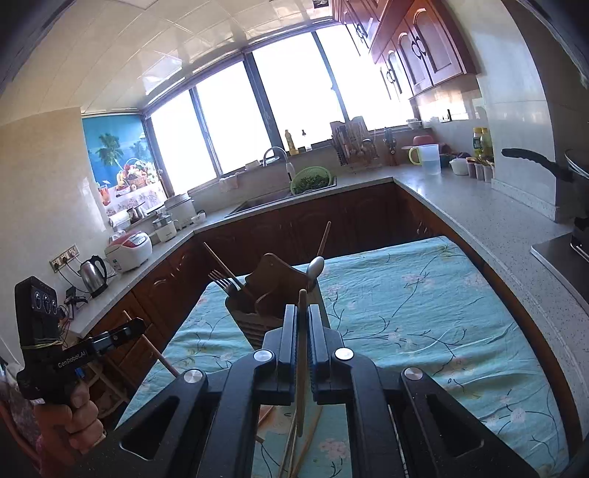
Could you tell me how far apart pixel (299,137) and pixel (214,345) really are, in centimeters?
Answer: Estimated: 171.7 cm.
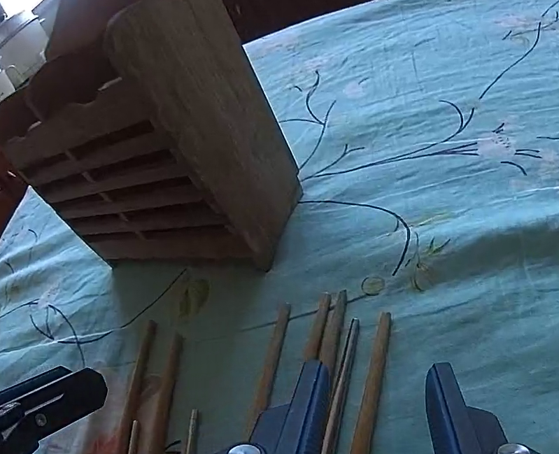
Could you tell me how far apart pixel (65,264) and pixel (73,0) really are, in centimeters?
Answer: Estimated: 20.3 cm.
